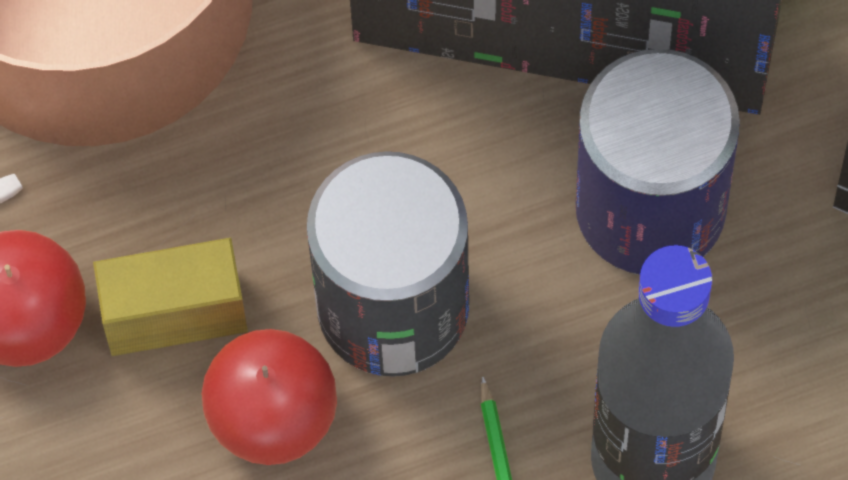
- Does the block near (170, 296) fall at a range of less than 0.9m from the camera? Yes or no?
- no
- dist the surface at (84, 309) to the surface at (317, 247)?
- The distance separating the surface at (84, 309) and the surface at (317, 247) is roughly 0.14m.
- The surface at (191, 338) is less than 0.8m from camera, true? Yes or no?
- no
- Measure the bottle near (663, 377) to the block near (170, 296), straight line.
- Between the bottle near (663, 377) and the block near (170, 296), the distance is 0.27m.
